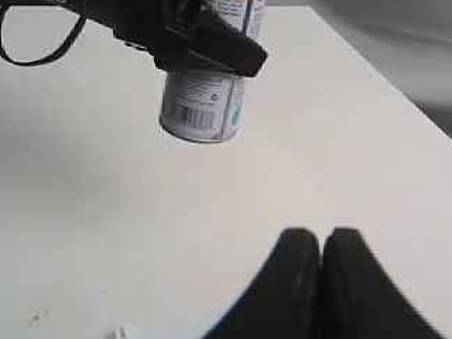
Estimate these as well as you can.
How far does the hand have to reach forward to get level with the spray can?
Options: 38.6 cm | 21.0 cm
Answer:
38.6 cm
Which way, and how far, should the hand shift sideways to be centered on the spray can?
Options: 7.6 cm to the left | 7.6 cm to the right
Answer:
7.6 cm to the left
